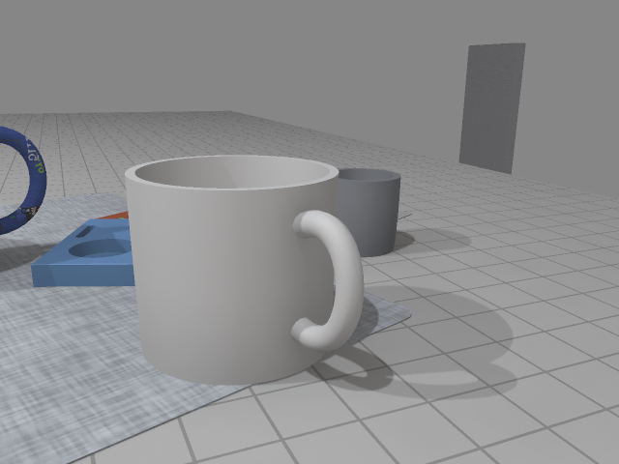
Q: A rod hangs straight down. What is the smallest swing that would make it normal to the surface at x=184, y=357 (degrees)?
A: 89 deg
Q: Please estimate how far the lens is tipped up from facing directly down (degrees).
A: 74 deg
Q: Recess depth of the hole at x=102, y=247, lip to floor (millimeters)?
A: 9 mm
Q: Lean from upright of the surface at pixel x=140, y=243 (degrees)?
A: 1 deg
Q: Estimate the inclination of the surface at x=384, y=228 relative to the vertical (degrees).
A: 3 deg
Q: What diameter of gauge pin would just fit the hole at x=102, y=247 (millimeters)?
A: 38 mm
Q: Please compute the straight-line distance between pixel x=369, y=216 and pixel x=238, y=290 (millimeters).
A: 174 mm
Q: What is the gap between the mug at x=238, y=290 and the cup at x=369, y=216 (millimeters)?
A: 89 mm
